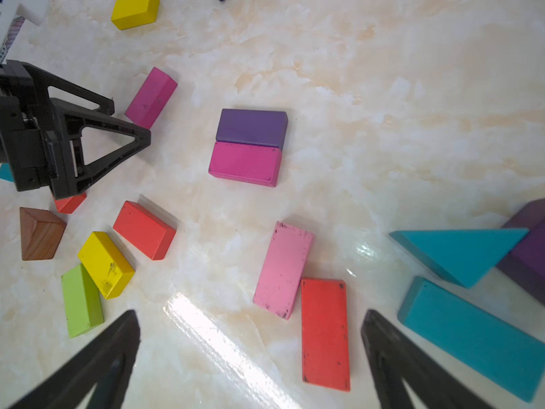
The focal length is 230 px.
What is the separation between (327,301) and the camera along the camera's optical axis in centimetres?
16.2

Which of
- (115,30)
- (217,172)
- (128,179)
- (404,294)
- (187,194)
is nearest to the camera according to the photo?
(404,294)

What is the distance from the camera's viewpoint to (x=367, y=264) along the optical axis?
0.571 feet

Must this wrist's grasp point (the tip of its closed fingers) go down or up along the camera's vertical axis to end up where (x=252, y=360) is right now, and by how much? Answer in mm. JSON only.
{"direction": "down", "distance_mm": 66}

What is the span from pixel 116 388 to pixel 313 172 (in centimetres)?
16.8

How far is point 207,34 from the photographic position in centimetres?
24.3

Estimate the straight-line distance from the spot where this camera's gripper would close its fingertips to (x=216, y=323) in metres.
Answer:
0.113

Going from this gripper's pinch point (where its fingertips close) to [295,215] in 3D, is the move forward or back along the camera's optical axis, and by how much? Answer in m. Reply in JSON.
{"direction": "forward", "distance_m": 0.095}

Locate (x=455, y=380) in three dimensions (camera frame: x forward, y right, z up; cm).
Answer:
(6.8, 4.8, -4.3)

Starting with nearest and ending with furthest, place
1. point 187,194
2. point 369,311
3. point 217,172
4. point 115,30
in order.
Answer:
point 369,311 → point 217,172 → point 187,194 → point 115,30

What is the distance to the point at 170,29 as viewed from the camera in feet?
0.848

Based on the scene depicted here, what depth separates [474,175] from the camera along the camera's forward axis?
0.552ft

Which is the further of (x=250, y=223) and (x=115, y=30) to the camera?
(x=115, y=30)

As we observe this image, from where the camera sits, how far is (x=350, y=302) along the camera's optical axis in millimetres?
173

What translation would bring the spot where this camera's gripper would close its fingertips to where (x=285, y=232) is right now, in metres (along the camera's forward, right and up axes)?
(0.079, 0.018, 0.028)

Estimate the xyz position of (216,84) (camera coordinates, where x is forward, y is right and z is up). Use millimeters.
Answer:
(229, -59, 116)

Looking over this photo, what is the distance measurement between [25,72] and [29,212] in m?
0.148

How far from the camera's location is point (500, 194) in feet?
0.537

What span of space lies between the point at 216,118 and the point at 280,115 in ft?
0.231

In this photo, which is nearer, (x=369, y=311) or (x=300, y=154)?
(x=369, y=311)

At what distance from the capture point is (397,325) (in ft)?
0.540

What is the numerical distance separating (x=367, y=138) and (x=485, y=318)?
0.407 feet

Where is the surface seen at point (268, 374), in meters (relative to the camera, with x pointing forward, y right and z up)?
(0.177, -0.004, -0.119)

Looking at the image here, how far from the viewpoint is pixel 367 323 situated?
0.323 feet

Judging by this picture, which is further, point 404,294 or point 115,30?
point 115,30

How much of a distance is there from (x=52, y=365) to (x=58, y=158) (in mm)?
220

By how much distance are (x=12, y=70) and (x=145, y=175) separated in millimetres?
124
